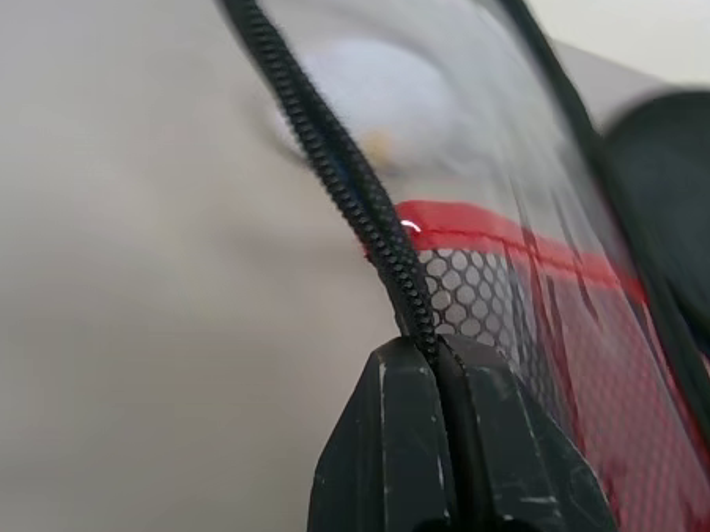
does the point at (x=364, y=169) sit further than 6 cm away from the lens yes
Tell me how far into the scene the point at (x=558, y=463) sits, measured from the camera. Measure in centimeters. 6.4 cm
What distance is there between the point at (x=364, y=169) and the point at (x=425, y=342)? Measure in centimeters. 2.5 cm
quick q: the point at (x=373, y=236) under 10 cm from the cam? yes
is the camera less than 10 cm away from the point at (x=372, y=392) yes
